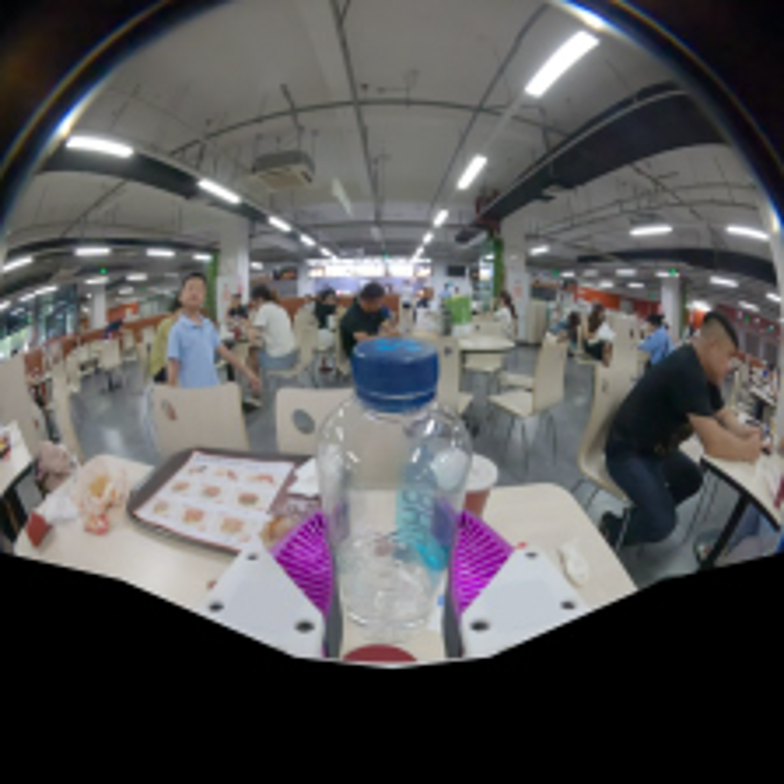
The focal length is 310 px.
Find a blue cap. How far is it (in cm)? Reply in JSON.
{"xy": [390, 372], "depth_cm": 8.5}
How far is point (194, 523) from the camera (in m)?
0.39
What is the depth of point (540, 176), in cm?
309.0
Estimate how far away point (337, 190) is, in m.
3.00
